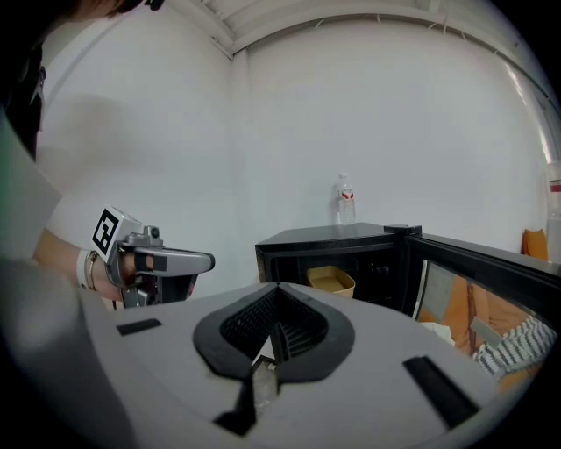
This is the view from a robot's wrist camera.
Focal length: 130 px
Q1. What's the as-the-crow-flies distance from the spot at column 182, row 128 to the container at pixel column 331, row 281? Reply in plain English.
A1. 0.905 m or so.

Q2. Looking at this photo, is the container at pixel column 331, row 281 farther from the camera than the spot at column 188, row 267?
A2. yes

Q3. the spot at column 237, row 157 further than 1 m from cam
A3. no

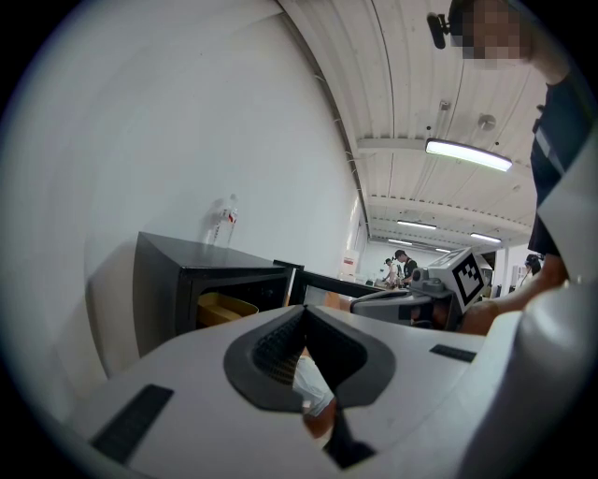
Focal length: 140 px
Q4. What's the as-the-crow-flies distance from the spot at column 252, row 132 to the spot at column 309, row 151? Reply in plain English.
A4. 0.605 m or so.

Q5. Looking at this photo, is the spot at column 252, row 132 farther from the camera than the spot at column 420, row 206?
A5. no

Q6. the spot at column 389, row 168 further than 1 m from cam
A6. yes

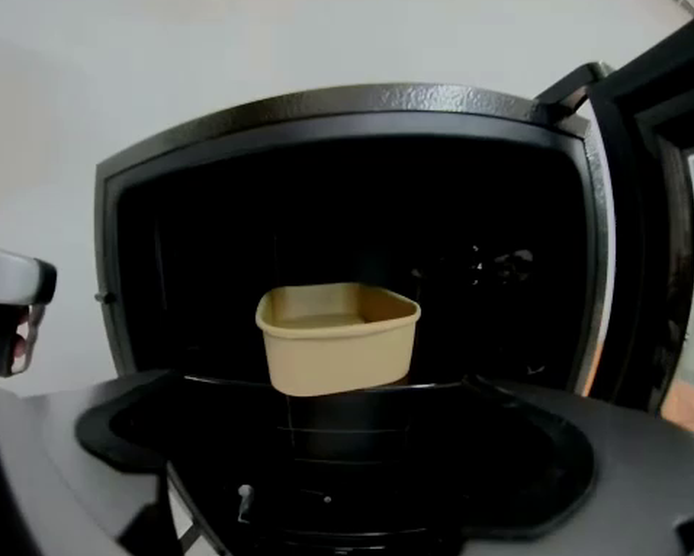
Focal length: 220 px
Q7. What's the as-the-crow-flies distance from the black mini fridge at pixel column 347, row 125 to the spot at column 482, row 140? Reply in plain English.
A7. 0.075 m or so.

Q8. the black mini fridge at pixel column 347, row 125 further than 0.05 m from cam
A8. yes

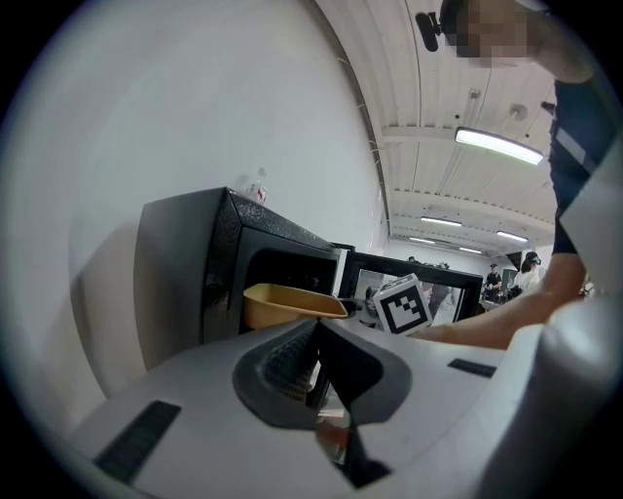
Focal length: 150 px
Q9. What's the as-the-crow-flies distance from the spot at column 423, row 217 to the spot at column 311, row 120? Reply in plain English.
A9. 4.226 m or so.

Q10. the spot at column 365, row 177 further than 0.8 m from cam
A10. yes

